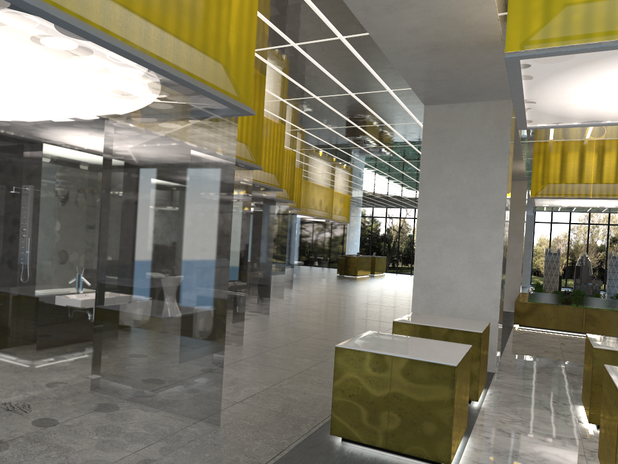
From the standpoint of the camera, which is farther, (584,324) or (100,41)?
(584,324)

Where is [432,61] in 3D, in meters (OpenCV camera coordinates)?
(1.93, -2.74, 9.56)

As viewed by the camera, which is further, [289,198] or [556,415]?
[289,198]

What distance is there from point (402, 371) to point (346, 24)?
5.73 meters

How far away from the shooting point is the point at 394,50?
9.01 metres

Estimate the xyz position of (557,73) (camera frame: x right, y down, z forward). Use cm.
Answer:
(238, -156, 615)

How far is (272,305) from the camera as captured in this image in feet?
64.8

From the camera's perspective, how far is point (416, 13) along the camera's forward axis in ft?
25.0

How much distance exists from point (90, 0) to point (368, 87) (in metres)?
9.52

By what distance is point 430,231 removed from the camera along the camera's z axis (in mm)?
12354

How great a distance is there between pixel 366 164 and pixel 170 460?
828 inches

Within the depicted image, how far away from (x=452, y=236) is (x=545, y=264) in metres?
10.7

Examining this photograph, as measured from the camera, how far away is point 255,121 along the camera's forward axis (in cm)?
1175

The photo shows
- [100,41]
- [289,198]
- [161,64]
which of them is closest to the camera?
[100,41]

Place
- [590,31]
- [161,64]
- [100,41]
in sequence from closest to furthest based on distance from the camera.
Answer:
[100,41] → [161,64] → [590,31]

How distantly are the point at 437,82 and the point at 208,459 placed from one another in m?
7.95

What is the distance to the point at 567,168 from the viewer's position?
18.9 m

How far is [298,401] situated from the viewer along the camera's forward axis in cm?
817

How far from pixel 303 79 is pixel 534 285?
14592mm

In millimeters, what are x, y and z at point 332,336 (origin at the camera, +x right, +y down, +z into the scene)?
(530, 2635, 14280)

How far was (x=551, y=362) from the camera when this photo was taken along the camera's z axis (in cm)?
1364

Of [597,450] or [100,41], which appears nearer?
[100,41]

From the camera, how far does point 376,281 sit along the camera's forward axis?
3818 centimetres
